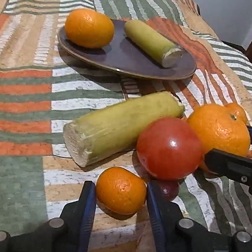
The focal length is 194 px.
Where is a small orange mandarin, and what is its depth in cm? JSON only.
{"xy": [121, 195], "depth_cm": 11.2}
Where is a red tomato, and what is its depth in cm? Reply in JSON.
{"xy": [169, 149], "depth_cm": 12.6}
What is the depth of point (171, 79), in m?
0.197
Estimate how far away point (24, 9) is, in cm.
28.3
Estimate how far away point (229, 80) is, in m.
0.273
